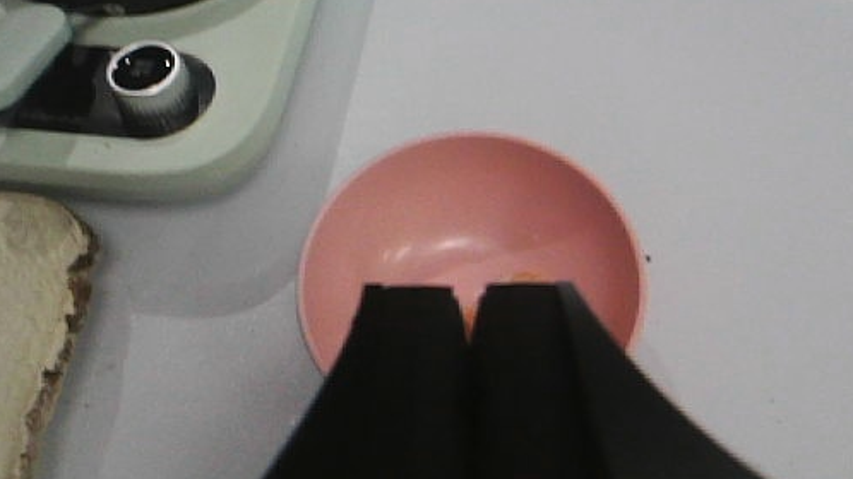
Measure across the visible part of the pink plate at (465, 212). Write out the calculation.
Real size ≈ 13.3 cm
Edge pixels: (302, 259), (633, 232)
Apparent size = √((633 − 302)² + (259 − 232)²) = 332 px
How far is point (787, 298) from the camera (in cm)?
38.4
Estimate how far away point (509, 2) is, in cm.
49.7
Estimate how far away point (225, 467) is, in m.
0.35
